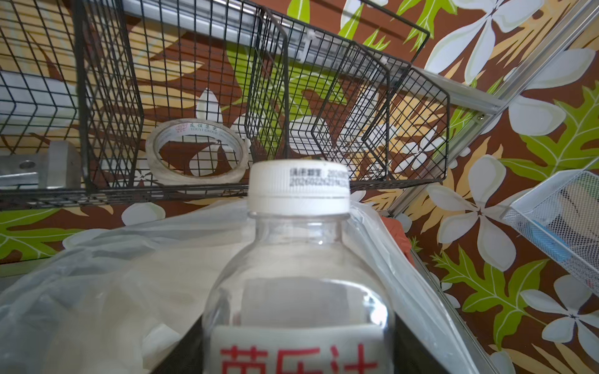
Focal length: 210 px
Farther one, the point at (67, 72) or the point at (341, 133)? Seen from the camera, of the point at (67, 72) and the point at (341, 133) the further one is the point at (341, 133).
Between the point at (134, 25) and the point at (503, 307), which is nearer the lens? In the depth comparison of the point at (503, 307) and the point at (134, 25), the closer one is the point at (134, 25).
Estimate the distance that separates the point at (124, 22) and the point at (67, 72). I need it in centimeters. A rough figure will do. The distance from the point at (124, 22) to the point at (67, 72) is 8 cm.
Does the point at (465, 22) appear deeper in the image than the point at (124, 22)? Yep.
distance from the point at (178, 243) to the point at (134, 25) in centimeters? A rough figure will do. The actual distance between the point at (178, 243) and the point at (134, 25) is close to 20 cm.
